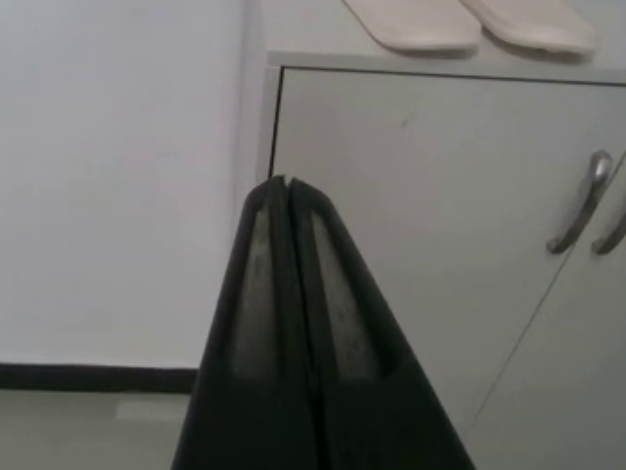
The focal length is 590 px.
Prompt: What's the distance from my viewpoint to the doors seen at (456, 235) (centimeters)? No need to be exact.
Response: 45

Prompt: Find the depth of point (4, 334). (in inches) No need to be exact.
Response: 30

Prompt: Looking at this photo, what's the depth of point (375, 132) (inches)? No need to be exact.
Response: 15

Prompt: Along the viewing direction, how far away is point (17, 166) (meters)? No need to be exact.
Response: 0.61

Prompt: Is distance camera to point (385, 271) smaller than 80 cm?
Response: Yes.

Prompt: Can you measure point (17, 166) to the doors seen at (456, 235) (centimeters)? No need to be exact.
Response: 47

